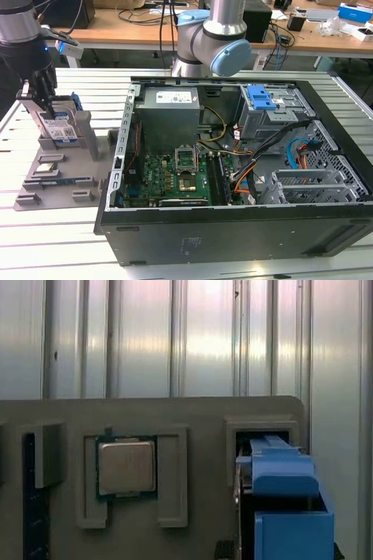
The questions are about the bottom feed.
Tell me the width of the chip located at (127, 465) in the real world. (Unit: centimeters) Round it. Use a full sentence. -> Edge to edge, the chip located at (127, 465) spans 3 centimeters.
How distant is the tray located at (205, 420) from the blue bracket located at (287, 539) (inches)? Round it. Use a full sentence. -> The blue bracket located at (287, 539) and the tray located at (205, 420) sit about 6 inches from each other.
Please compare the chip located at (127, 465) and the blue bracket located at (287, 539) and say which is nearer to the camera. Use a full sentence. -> Of the chip located at (127, 465) and the blue bracket located at (287, 539), the shallower in depth is the blue bracket.
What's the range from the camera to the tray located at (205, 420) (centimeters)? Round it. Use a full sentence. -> The tray located at (205, 420) is at a depth of 26 centimeters.
